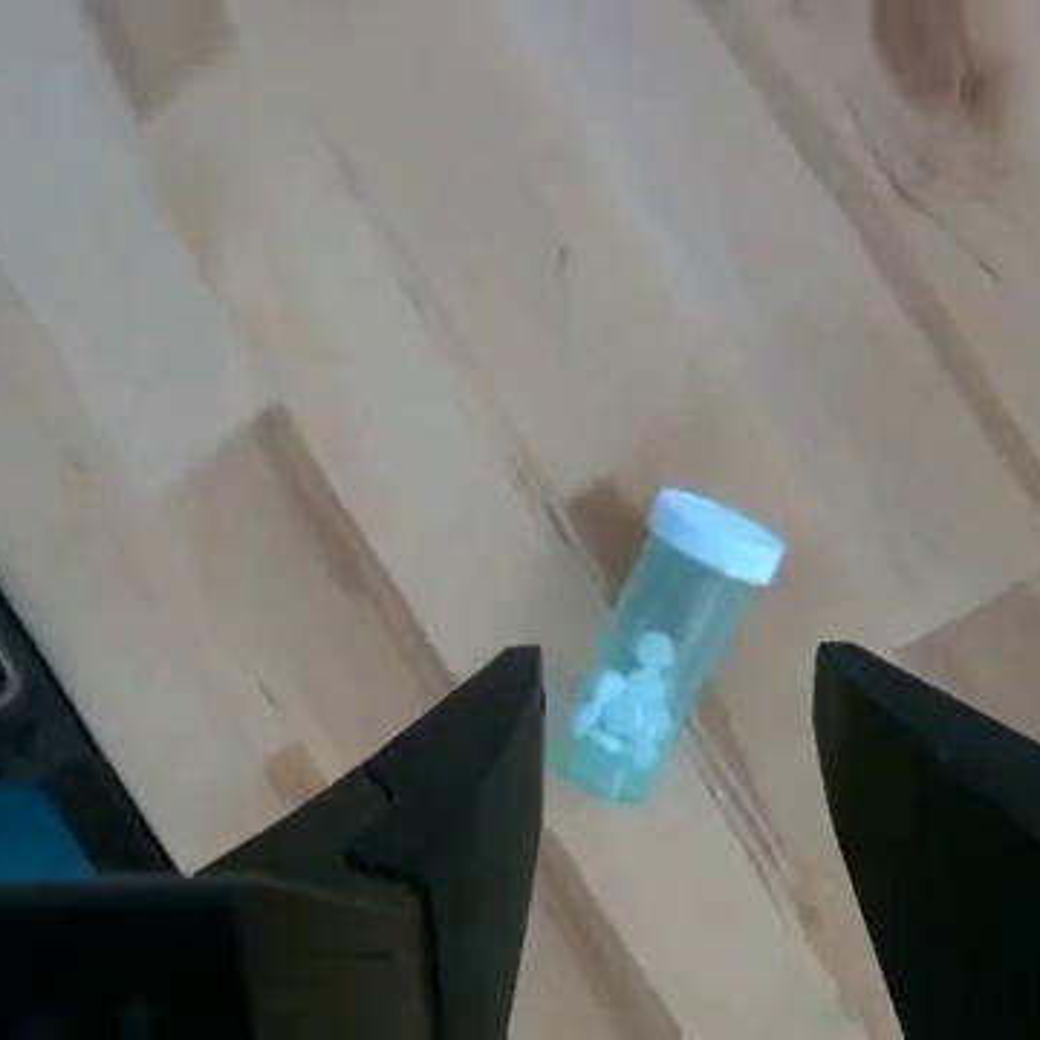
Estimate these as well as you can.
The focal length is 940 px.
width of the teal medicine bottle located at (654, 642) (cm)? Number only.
2.4

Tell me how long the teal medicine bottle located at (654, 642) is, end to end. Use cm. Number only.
6.8

